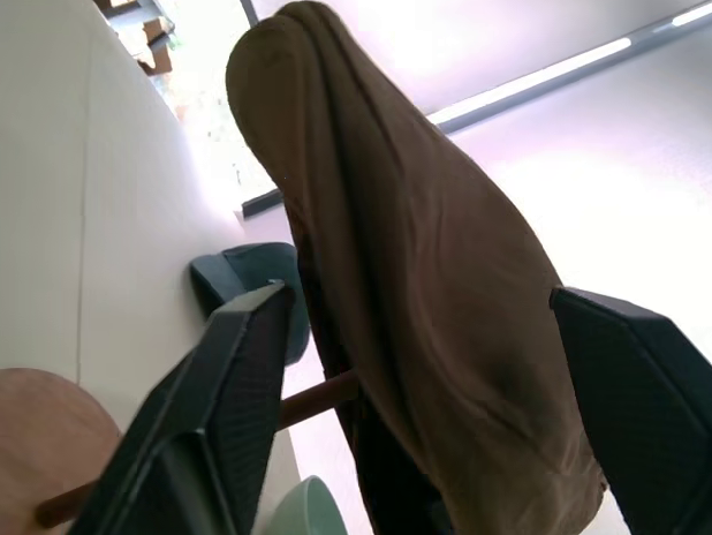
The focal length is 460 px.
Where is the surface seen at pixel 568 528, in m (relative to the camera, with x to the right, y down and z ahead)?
(0.050, 0.062, 0.107)

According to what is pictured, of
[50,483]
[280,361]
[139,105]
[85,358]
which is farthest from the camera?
[139,105]

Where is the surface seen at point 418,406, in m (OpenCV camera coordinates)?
(0.012, 0.027, 0.088)

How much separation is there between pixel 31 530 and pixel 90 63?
49.9 cm

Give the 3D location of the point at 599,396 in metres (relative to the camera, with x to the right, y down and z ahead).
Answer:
(0.044, 0.023, 0.082)

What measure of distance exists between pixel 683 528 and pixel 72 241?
38.1cm

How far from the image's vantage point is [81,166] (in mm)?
395

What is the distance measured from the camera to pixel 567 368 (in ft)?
0.335

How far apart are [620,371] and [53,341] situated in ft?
1.005

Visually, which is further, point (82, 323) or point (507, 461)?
point (82, 323)

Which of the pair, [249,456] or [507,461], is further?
[507,461]

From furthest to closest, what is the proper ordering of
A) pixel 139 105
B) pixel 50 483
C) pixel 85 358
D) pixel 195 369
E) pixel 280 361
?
pixel 139 105 → pixel 85 358 → pixel 50 483 → pixel 280 361 → pixel 195 369

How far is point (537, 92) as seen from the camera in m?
1.117

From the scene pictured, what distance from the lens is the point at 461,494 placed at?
9.3 cm

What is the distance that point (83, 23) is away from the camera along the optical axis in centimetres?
54.4

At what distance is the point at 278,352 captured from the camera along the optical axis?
8.8 cm

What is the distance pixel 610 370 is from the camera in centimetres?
7.9

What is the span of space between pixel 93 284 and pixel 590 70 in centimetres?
120.9

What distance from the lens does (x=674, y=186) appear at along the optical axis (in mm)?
925

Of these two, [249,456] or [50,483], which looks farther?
[50,483]

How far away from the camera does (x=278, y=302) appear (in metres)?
0.087

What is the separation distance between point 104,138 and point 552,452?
50.8 cm

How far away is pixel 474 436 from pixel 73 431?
9.46 inches
